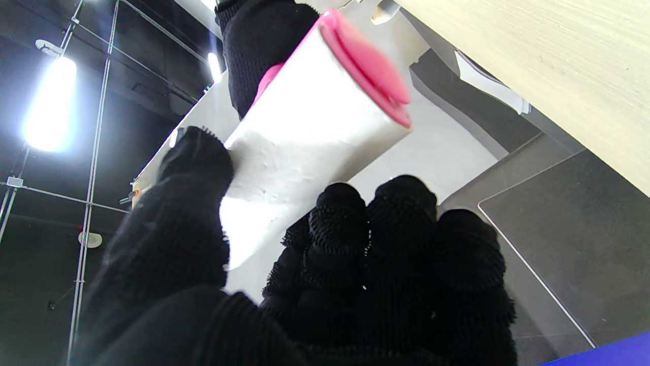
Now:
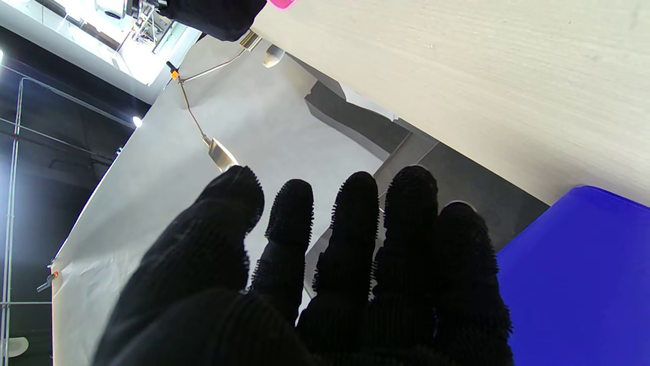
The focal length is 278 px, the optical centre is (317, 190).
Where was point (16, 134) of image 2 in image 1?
[109, 53]
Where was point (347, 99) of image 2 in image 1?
[462, 77]
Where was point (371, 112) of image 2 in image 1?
[492, 97]
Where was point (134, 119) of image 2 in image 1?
[209, 54]
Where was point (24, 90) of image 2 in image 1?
[118, 11]
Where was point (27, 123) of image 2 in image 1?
[118, 44]
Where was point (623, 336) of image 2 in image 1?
out of view
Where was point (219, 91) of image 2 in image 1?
hidden
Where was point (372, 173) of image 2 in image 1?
[479, 171]
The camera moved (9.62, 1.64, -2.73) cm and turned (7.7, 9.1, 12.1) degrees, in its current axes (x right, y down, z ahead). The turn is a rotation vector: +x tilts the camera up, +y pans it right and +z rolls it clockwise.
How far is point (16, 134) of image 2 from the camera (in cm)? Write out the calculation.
Match in image 1: (109, 53)
Lens distortion: too large to triangulate
Estimated depth ~ 343.7 cm
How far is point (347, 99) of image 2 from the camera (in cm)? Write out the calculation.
Match in image 1: (462, 77)
Lens distortion: small
Corrected for the turn = (462, 77) rotated by (-7.7, -9.1, -12.1) degrees = (385, 103)
Disparity in x = 385 - 347 = 38 px
Pixels from centre = 385 - 317 = 68 px
Depth = (focal length * move right - pixels from centre * move ahead) / disparity = (278 * 9.62 - 68 * (-2.73)) / 38 = (2674.36 - (-185.64)) / 38 = 2860 / 38 = 75.3 cm
